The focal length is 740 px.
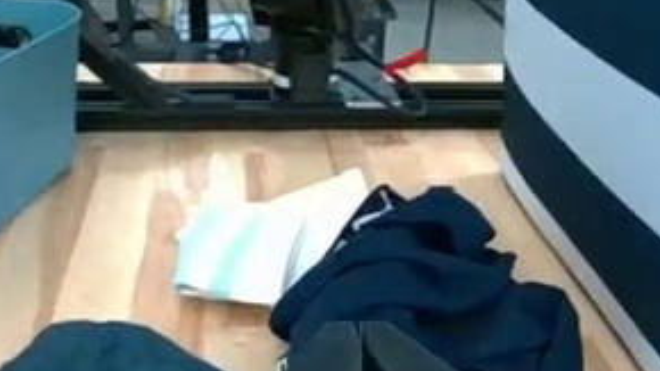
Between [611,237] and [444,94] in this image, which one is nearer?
[611,237]

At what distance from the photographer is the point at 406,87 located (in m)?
0.692

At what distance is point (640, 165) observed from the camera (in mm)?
359

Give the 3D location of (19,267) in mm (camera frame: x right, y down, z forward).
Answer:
(-192, 51, 450)

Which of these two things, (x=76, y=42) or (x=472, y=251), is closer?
(x=472, y=251)

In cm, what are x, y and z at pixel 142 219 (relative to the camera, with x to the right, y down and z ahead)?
(-13.0, 2.4, 51.0)

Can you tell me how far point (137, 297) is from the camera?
1.412 feet

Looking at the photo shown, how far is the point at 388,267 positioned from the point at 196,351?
4.73 inches

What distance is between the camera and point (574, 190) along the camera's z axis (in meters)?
0.441

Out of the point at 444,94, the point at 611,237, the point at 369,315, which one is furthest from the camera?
the point at 444,94

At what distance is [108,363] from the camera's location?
1.138 feet

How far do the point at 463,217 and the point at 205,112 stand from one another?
0.326 m

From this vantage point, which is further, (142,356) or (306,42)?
(306,42)

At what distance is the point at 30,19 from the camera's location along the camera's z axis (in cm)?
56.2

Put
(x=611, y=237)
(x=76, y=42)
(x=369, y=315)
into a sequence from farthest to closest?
(x=76, y=42), (x=611, y=237), (x=369, y=315)

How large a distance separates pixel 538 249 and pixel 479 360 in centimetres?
18.9

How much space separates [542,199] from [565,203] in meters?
0.043

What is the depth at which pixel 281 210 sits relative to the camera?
477 millimetres

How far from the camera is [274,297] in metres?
0.411

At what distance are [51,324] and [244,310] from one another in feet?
0.351

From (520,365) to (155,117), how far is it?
1.351 ft

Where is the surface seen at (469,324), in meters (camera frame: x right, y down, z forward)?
(0.064, 0.064, 0.342)

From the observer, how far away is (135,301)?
1.404 ft
